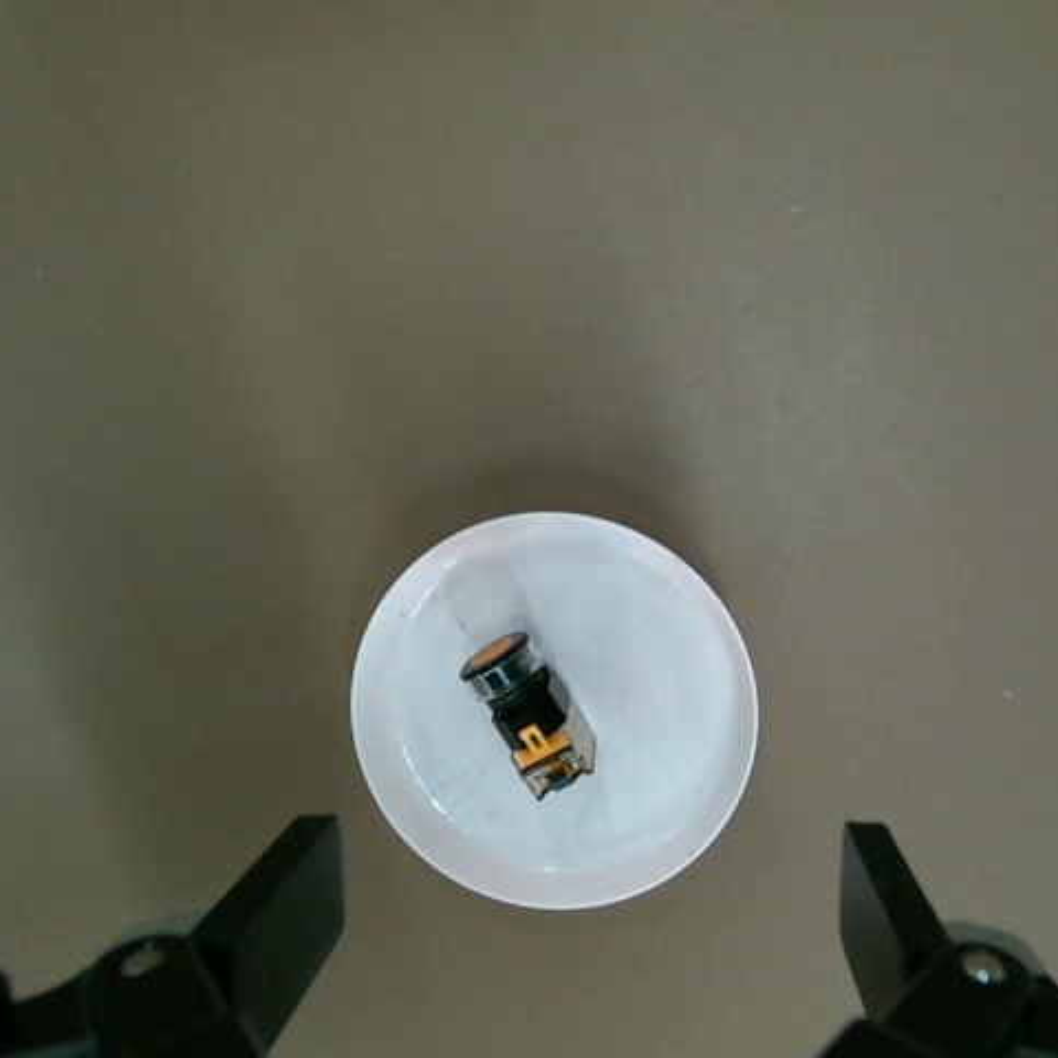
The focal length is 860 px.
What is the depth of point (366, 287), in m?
0.39
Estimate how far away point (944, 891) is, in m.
0.41
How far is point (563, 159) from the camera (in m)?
0.38
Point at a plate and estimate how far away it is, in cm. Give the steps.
Location: (646, 651)
Opposite edges: (353, 710), (757, 710)
Size in the image = 757 - 353 = 404 px
Actual size ~ 18.6 cm
Depth = focal length * actual size / size in the image = 860 * 18.6 / 404 = 39.6 cm
